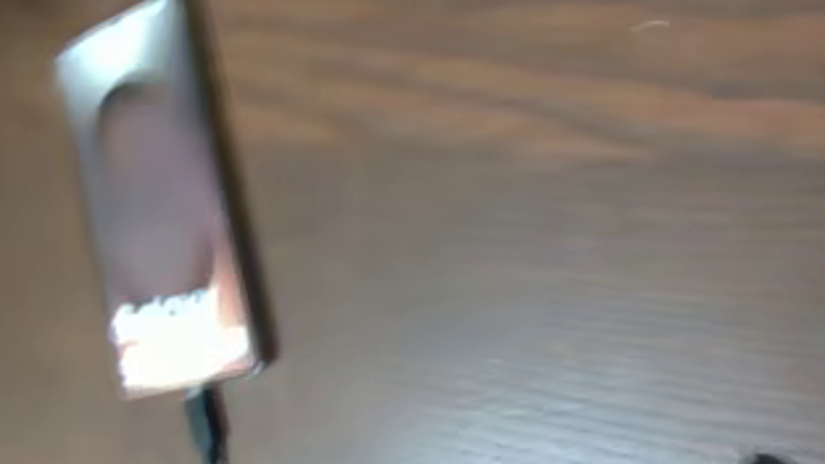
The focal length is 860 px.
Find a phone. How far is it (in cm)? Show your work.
Location: (191, 330)
Edges: (122, 14), (201, 383)
Size in pixels = √((201 − 122)² + (383 − 14)²) = 377 px
Physical size ≈ 16.0 cm
Depth = focal length × physical size ÷ size in pixels = 860 × 16.0 ÷ 377 = 36.5 cm
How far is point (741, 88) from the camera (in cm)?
26.4
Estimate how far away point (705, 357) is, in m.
0.270
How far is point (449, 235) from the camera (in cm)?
30.8
